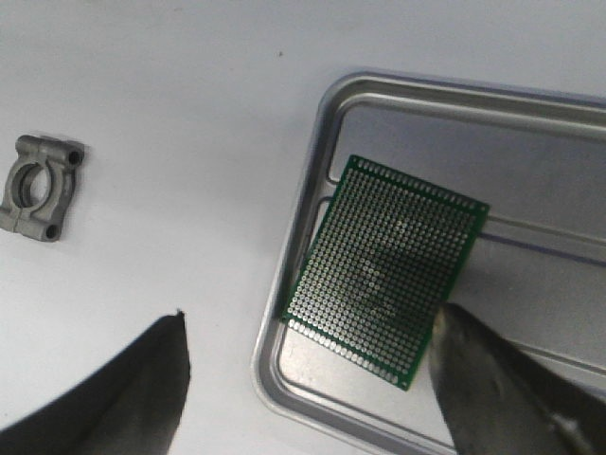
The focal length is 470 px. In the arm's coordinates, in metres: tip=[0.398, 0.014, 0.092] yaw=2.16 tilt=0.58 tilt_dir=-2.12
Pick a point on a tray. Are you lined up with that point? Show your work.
Tray: at (525, 154)
Where the gripper would land: (363, 322)
Gap right in the image ≈ 0.067 m
Gap up in the image ≈ 0.065 m
Image right, in the arm's axes = (cos(yaw), sin(yaw)) = (cos(2.16), sin(2.16)) = (-0.556, 0.831)
Image up, in the arm's axes = (-sin(yaw), cos(yaw)) = (-0.831, -0.556)
Move = gap right × image right + gap up × image up = 0.067 × (-0.556, 0.831) + 0.065 × (-0.831, -0.556) = (-0.091, 0.020) m
Target = tip + move = (0.398, 0.014) + (-0.091, 0.020) = (0.307, 0.034) m
Length of the move = √((-0.091)² + 0.020²) = 0.093 m
Lined up (within 0.02 m)? 0.093 ≥ 0.02, so no
